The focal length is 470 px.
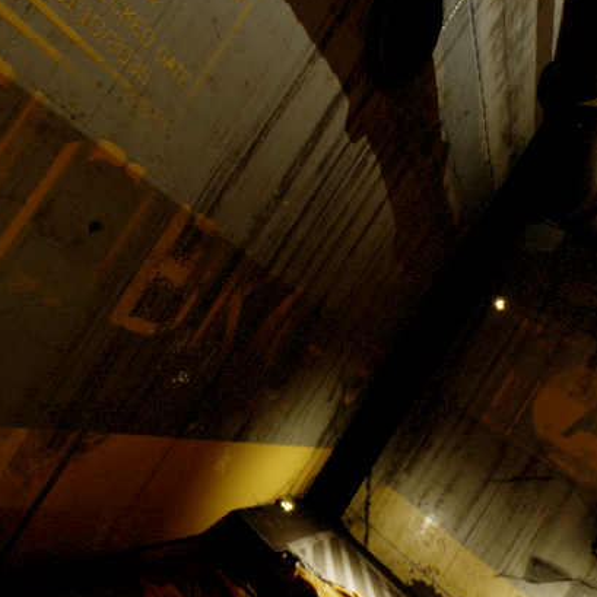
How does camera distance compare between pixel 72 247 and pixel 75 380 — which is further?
pixel 75 380

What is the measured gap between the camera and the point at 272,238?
10.5 feet

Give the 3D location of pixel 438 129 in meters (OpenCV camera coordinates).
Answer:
(1.27, -1.56, 4.28)

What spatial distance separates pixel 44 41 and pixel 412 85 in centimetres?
277

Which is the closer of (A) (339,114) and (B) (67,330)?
(B) (67,330)

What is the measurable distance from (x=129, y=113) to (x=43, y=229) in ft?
2.07

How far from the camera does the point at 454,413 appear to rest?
6.10 meters

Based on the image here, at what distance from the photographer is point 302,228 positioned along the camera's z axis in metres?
3.40

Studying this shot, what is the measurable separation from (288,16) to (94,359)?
210 cm

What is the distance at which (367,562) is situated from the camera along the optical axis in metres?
5.65

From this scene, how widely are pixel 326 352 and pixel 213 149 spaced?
2.74 m

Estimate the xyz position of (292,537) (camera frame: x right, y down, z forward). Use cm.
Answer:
(-7, 252, 503)

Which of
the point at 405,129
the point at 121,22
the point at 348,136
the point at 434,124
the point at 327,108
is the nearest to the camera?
the point at 121,22

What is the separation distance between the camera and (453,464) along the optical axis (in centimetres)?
594

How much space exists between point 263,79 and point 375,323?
3.41 metres

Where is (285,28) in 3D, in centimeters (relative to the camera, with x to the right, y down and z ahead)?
(-7, -143, 242)

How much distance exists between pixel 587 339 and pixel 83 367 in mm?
5642

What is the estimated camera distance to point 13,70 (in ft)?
5.25

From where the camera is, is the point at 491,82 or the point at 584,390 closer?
the point at 491,82

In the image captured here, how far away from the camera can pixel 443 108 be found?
4.16 metres

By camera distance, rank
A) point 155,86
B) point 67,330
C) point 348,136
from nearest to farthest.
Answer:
1. point 155,86
2. point 67,330
3. point 348,136

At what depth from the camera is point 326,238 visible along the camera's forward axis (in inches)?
146

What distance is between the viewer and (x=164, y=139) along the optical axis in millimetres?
2187
